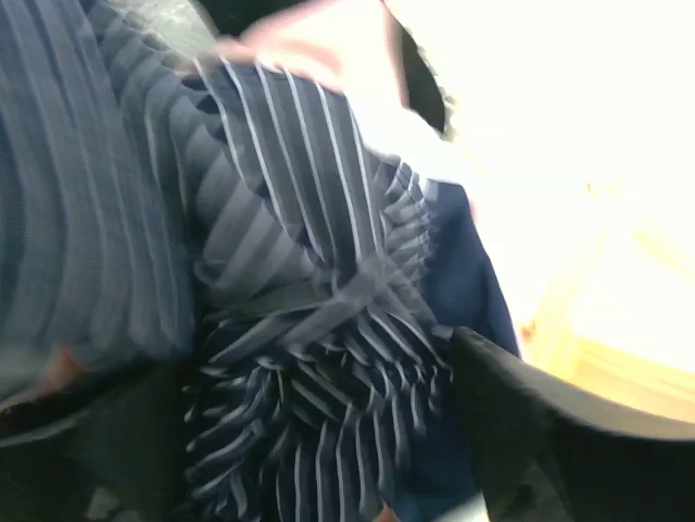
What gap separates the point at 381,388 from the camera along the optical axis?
0.13m

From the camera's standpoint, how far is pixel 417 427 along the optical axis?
0.439 feet

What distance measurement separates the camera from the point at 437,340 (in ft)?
0.45

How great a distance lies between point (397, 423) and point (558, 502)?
0.06 m

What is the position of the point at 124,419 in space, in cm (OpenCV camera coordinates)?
(-5.0, 3.4, 9.1)

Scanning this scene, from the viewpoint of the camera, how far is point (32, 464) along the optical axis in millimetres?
65

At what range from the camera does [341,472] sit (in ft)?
0.45

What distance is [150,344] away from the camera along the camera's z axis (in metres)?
0.11

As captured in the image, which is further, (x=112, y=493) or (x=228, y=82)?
(x=228, y=82)

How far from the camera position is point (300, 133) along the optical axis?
0.371ft

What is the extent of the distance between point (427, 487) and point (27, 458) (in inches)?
4.72

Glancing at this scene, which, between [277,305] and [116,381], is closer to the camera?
[116,381]

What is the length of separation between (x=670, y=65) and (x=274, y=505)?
0.34m

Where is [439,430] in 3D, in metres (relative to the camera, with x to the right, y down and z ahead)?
(0.027, 0.053, 0.135)

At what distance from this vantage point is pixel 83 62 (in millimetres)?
101

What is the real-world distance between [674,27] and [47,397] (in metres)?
0.35

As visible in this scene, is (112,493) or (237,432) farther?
(237,432)

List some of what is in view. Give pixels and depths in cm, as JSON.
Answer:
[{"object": "pinstriped navy underwear", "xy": [327, 273], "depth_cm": 11.9}]
